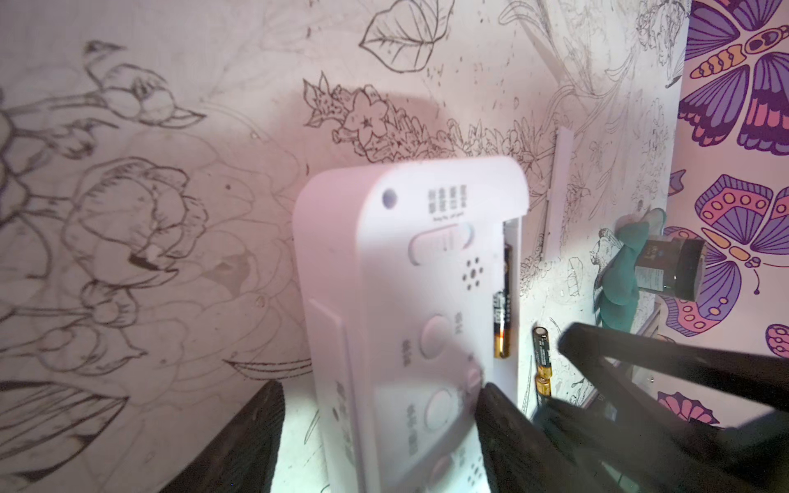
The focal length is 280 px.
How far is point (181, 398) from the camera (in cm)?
8.4
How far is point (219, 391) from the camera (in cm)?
9.0
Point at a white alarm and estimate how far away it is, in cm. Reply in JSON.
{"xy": [404, 233], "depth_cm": 6.7}
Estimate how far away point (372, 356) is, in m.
0.066
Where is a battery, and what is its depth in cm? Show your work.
Pixel: (540, 332)
Endpoints: (539, 326), (545, 378)
Size in the image = √((545 − 539)² + (378 − 326)²) = 52 px
True size ≈ 4.4 cm
Distance = focal length × true size ÷ size in the image = 280 × 4.4 ÷ 52 = 23.7 cm
